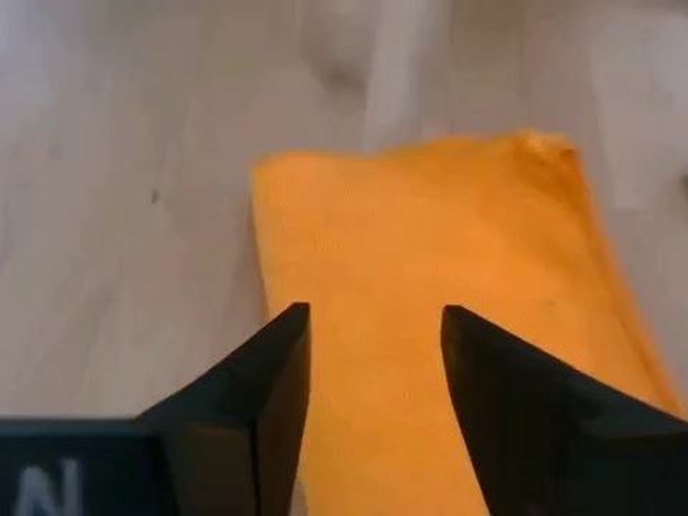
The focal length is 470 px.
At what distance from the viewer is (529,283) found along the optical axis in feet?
0.698

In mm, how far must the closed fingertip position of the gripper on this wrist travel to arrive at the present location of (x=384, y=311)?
90

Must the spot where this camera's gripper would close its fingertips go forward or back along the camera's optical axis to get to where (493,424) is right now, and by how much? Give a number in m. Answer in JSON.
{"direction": "back", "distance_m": 0.030}

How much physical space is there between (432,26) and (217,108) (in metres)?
0.152

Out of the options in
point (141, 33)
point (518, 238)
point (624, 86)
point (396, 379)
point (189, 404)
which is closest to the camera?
point (189, 404)

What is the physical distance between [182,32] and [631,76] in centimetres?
28.3

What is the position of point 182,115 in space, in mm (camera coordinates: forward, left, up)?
(235, 82, 73)

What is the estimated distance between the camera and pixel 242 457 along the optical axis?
0.063 meters

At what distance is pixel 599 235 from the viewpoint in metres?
0.230

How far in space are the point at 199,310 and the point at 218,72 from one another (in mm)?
138

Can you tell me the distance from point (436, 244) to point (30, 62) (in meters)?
0.227

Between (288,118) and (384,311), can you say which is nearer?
(384,311)

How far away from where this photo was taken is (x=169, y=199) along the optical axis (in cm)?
21.1

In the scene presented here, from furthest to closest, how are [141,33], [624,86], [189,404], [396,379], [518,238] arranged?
[624,86]
[141,33]
[518,238]
[396,379]
[189,404]

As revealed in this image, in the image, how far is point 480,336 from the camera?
0.089m

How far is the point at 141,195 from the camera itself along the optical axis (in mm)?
210

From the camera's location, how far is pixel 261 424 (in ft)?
0.228

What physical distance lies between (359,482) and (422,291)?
0.266 feet

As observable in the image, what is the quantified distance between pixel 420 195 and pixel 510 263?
0.052 m

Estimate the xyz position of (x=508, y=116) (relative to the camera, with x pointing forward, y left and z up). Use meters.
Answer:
(0.271, -0.095, 0.082)

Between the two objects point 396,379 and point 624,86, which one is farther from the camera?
point 624,86

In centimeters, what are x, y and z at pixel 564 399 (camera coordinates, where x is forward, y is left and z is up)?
(6.6, -3.1, -2.0)

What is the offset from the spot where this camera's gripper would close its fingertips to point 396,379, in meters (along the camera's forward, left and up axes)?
(0.078, -0.013, -0.030)

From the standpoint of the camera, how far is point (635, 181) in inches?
10.33

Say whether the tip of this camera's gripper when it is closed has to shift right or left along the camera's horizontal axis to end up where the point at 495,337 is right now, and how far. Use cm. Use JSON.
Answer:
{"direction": "right", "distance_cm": 2.1}

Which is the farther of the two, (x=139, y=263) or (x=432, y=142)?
(x=432, y=142)

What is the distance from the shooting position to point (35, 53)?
239 millimetres
